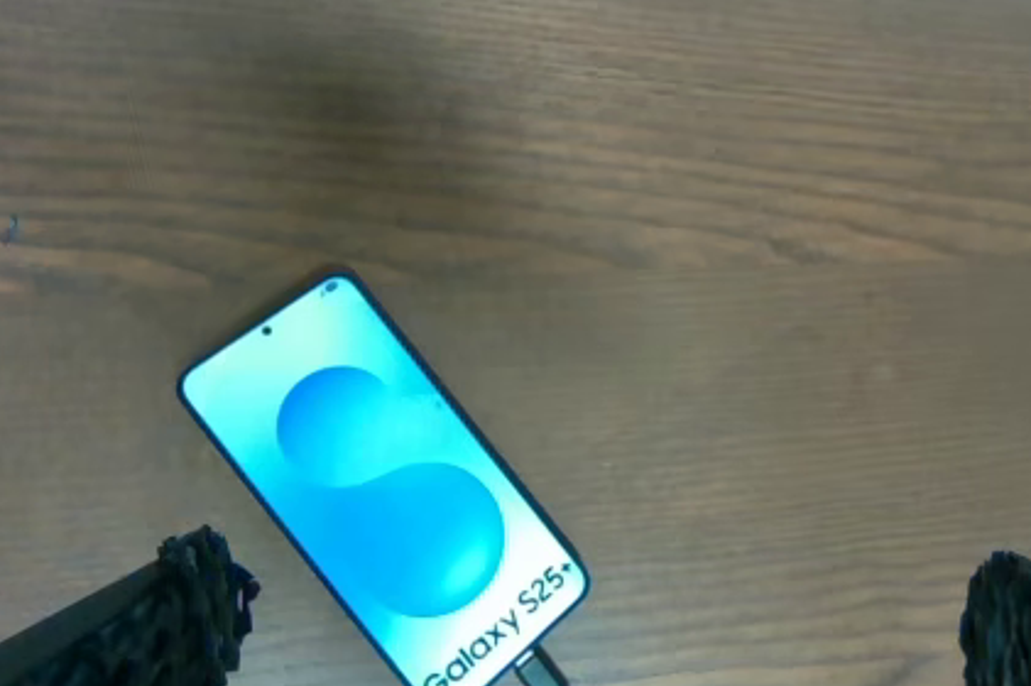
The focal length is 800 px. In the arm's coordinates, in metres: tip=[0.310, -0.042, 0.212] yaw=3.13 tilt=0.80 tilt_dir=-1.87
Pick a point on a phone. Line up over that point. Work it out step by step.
Phone: at (432, 545)
Going straight down, the gripper lands at: (434, 573)
Gap right in the picture: about -0.001 m
Gap up in the picture: about 0.010 m
Picture right, in the arm's axes = (cos(yaw), sin(yaw)) = (cos(3.13), sin(3.13)) = (-1.000, 0.012)
Picture up, in the arm's axes = (-sin(yaw), cos(yaw)) = (-0.012, -1.000)
Move = gap right * picture right + gap up * picture up = -0.001 * (-1.000, 0.012) + 0.010 * (-0.012, -1.000) = (0.001, -0.010) m
Target = tip + move = (0.310, -0.042) + (0.001, -0.010) = (0.311, -0.052) m
Length of the move = sqrt(0.001^2 + (-0.010)^2) = 0.010 m
Already lined up (within 0.02 m)? 0.010 < 0.02, so yes
